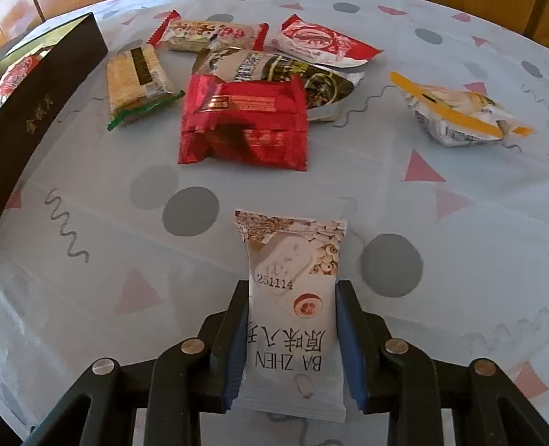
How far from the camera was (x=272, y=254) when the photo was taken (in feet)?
0.390

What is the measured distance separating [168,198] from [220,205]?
31 millimetres

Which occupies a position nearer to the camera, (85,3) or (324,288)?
(324,288)

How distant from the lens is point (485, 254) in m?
0.129

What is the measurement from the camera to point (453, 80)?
20.1cm

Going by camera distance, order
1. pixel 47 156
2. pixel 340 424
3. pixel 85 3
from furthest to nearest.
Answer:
pixel 85 3
pixel 47 156
pixel 340 424

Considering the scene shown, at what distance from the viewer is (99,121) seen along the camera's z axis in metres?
0.198

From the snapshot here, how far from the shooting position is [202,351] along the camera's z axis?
7.9 cm

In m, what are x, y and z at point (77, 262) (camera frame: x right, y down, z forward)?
(-0.111, 0.023, 0.142)

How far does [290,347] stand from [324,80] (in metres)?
0.152

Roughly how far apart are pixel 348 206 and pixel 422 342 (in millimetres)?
76

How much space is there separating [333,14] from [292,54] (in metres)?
0.103

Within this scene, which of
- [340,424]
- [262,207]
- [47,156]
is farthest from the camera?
[47,156]

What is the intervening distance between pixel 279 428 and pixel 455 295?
9.8 cm

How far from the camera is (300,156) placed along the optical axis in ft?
0.527

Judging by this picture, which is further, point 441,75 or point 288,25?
point 288,25

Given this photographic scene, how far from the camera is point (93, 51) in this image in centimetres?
24.0

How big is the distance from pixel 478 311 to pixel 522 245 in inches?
2.13

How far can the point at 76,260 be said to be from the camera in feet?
0.467

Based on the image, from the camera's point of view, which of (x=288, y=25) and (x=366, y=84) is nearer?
(x=366, y=84)

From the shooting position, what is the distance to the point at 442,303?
120 mm

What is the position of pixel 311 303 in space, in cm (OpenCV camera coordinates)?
(1.4, 3.1, 11.2)

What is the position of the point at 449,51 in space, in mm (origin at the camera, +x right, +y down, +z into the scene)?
(170, -168, 223)
